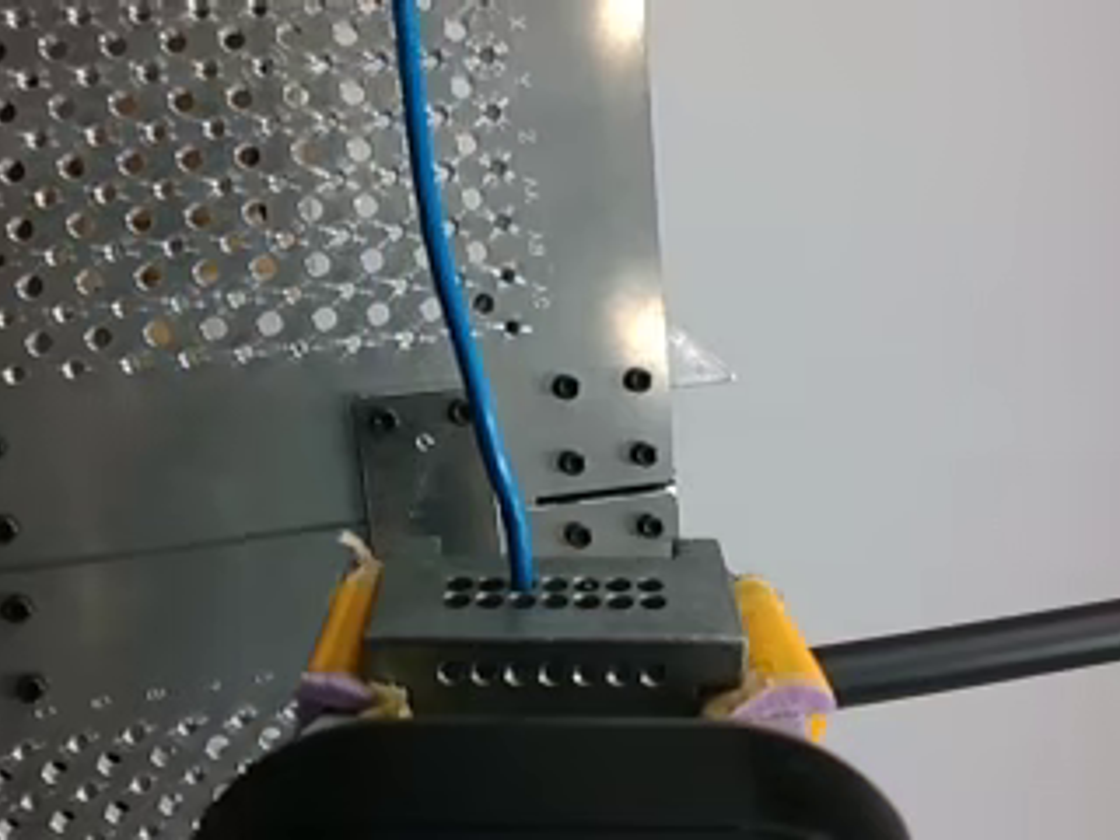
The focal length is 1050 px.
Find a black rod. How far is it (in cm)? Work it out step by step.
Pixel: (1062, 631)
Endpoints: (1047, 609), (1057, 671)
Size in the image = sqrt((1057 - 1047)^2 + (671 - 609)^2) = 63 px
Real size ≈ 2.9 cm
Distance from the camera = focal length * real size / size in the image = 1050 * 2.9 / 63 = 48.3 cm
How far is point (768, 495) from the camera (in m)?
0.457
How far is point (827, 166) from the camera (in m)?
0.436
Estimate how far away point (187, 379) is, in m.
0.388
